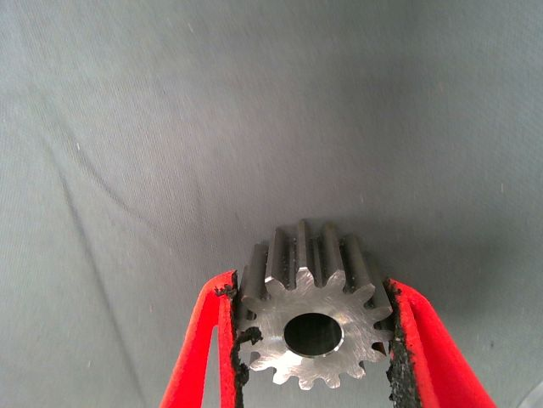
Input: Which lies at a shorter distance from the camera: the point at (133, 293) or the smaller gear seen at (311, 326)? Tell me briefly.
Output: Going with the smaller gear seen at (311, 326).
Input: Which lies at a shorter distance from the camera: the point at (41, 351) or the point at (125, 86)? Tell me briefly.
Output: Going with the point at (125, 86).
Input: Which lies at a shorter distance from the camera: the point at (506, 376) or the point at (512, 267)? Tell me briefly.
Output: Going with the point at (512, 267).
Input: What's the as-the-crow-flies distance from the point at (333, 338) to the smaller gear seen at (311, 326)? Tell me briefly.
Output: Close to 0.3 inches.
Input: what depth is the point at (333, 338) at
Tell me briefly.
Output: Looks like 3.4 inches.
Input: From the camera's point of view, is the point at (419, 195) more than 5.8 inches away? (Y/N)
Output: N
Input: How far is the point at (41, 351) to the point at (125, 86)? Tell me briefly.
Output: Close to 5.2 inches.
